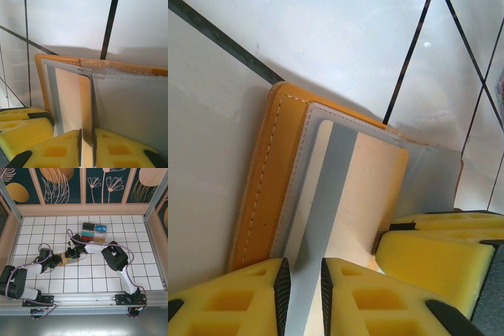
> Robot, how far forward along the gripper's pointing direction is the credit card @ (375, 188) from your fingertips?
1) 2.9 centimeters 2) 0.4 centimeters 3) 0.7 centimeters 4) 1.4 centimeters
1
> How far must I translate sideways so my jaws align with the credit card @ (375, 188)?
1) 2.9 centimeters left 2) 2.9 centimeters right
2
> In a straight line, how far is the card holder @ (262, 195) from the fingertips?
1) 1.6 centimeters 2) 3.1 centimeters 3) 0.8 centimeters
2
